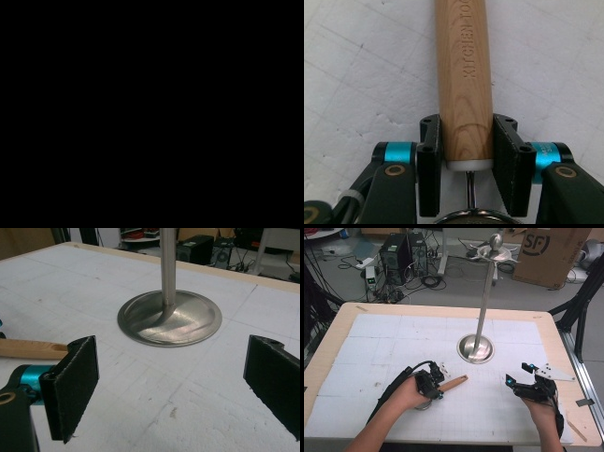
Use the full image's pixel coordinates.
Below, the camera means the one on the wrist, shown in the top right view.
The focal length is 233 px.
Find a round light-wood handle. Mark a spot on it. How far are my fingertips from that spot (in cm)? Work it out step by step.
Where the fingertips would meet: pixel (463, 138), depth ≈ 11.4 cm
Round light-wood handle: pixel (463, 75), depth ≈ 8.5 cm
Ahead = object depth − fingertip depth = 8.5 − 11.4 = -2.9 cm
Right of the fingertips ≈ -0.2 cm
Down from the fingertips ≈ -2.5 cm
Straight-line distance = √(ahead² + right² + down²) = √((-2.9)² + (-0.2)² + (-2.5)²) = 3.8 cm
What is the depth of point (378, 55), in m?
0.113
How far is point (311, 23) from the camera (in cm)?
11.5
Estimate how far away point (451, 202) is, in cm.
10.1
